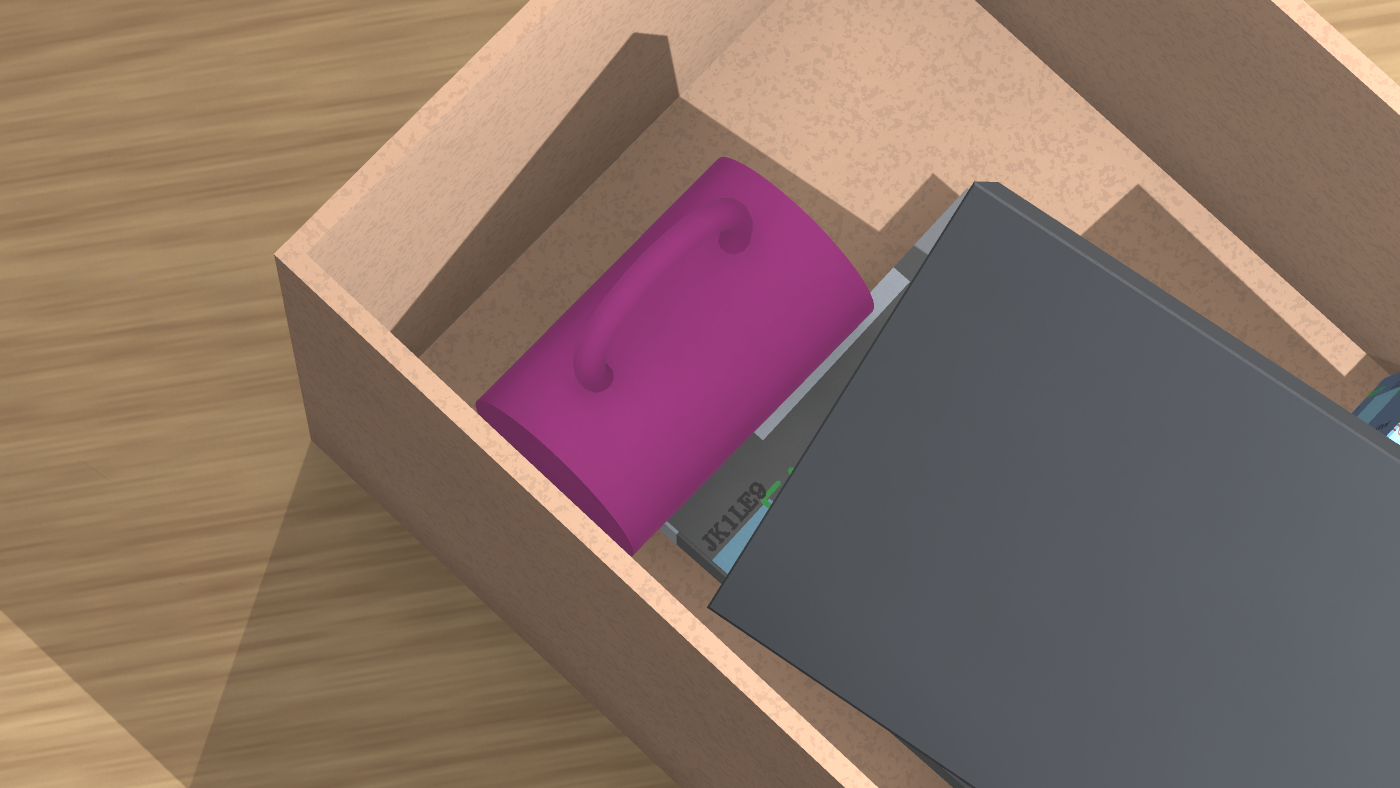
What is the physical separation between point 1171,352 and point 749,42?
294mm

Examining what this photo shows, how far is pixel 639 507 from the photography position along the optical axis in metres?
1.967

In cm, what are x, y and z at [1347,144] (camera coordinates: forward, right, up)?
(188.7, 19.2, 7.4)

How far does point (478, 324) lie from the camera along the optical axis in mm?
2036

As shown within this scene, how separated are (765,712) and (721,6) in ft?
1.011

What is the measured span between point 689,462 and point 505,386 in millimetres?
62

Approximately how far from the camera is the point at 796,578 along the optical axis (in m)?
1.841

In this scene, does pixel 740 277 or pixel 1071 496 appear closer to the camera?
pixel 1071 496

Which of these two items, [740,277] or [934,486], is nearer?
[934,486]

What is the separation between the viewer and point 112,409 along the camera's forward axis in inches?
79.95

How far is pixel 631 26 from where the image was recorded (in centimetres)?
193.0

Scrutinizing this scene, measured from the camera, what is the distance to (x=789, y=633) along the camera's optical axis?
72.51 inches

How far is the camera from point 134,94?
2057mm

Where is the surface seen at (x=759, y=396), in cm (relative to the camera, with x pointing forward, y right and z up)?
(198.0, 1.9, -0.1)

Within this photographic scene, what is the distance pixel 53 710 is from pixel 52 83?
0.679 feet

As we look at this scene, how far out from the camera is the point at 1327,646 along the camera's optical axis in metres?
1.801
